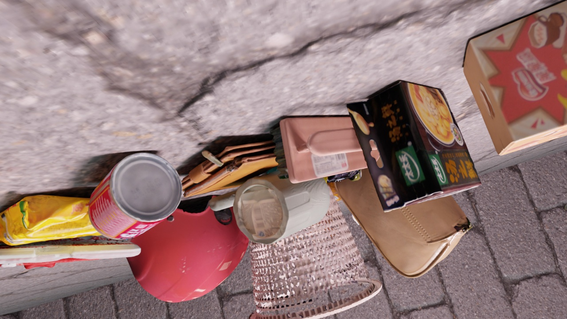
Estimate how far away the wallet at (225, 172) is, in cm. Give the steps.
Edge pixels: (182, 190), (274, 144)
True span ≈ 11.8 cm
Apparent span = √((274 − 182)² + (190 − 144)²) = 103 px
Focal length ≈ 410 px
Distance = focal length × true span ÷ apparent span = 410 × 11.8 ÷ 103 = 47.0 cm
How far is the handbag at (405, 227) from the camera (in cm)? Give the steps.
Edge pixels: (363, 169), (437, 263)
True span ≈ 17.8 cm
Apparent span = √((437 − 363)² + (263 − 169)²) = 120 px
Distance = focal length × true span ÷ apparent span = 410 × 17.8 ÷ 120 = 60.8 cm
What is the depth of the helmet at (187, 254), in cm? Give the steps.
Edge pixels: (136, 280), (234, 214)
True span ≈ 20.7 cm
Apparent span = √((234 − 136)² + (280 − 214)²) = 118 px
Distance = focal length × true span ÷ apparent span = 410 × 20.7 ÷ 118 = 71.9 cm
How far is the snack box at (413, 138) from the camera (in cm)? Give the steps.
Edge pixels: (395, 81), (436, 198)
True span ≈ 12.6 cm
Apparent span = √((436 − 395)² + (198 − 81)²) = 124 px
Distance = focal length × true span ÷ apparent span = 410 × 12.6 ÷ 124 = 41.7 cm
